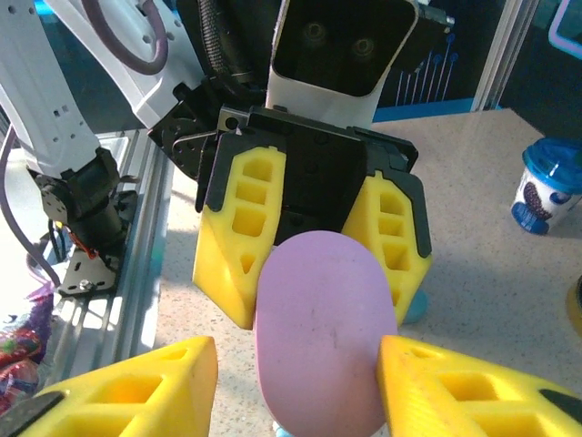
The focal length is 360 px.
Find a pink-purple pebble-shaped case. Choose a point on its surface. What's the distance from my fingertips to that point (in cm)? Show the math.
Where the fingertips would meet: pixel (297, 354), depth ≈ 9.3 cm
Pink-purple pebble-shaped case: pixel (324, 300), depth ≈ 9.9 cm
Forward = object depth − fingertip depth = 9.9 − 9.3 = 0.6 cm
Right of the fingertips ≈ 0.7 cm
Down from the fingertips ≈ -1.3 cm
Straight-line distance = √(forward² + right² + down²) = √(0.6² + 0.7² + (-1.3)²) = 1.6 cm
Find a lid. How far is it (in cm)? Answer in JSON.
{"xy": [555, 159], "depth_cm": 44.3}
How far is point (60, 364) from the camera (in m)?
0.383
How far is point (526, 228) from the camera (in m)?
0.501
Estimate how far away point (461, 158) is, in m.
0.634
